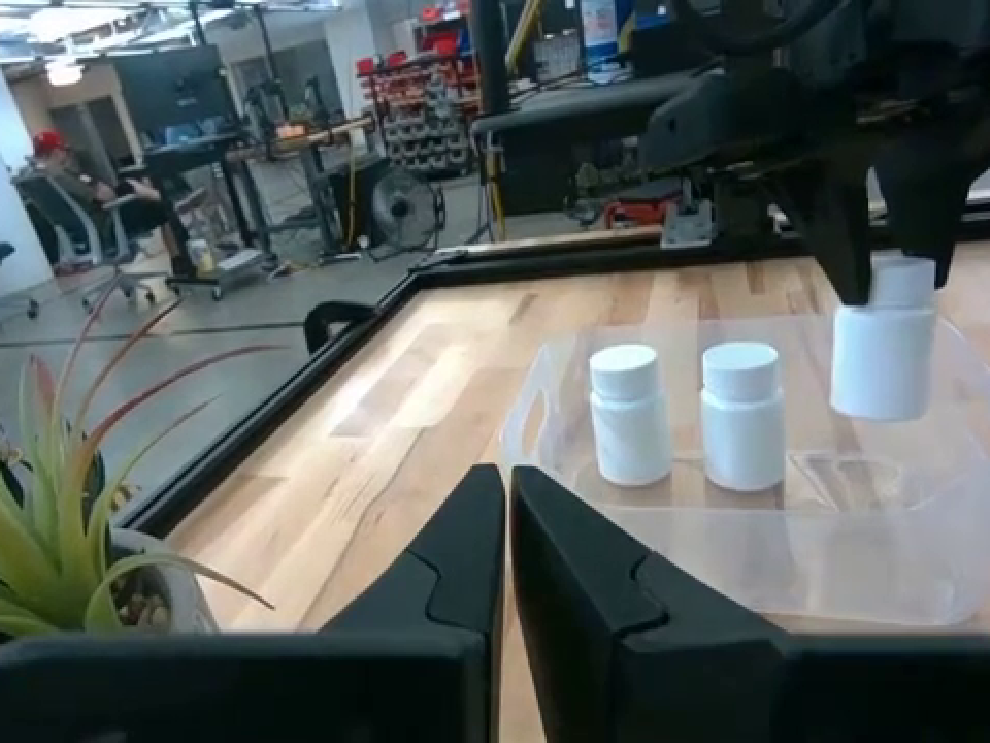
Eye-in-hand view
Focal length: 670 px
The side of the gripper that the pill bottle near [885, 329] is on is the right.
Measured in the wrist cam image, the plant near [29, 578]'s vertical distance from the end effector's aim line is 3 cm down.
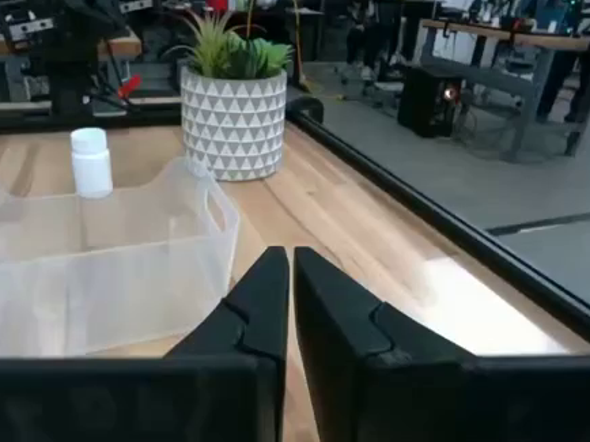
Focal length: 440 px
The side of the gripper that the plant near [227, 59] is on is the left.
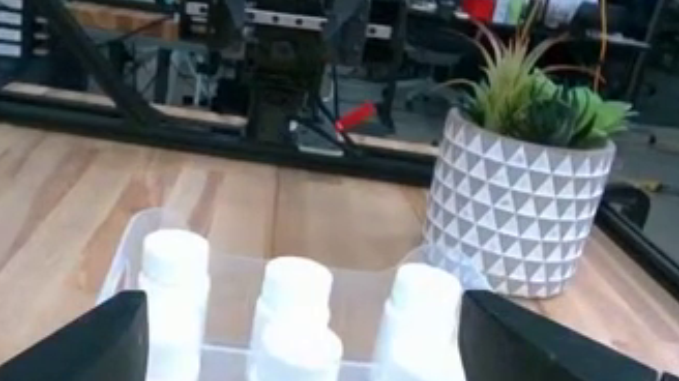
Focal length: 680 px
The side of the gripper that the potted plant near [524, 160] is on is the right.
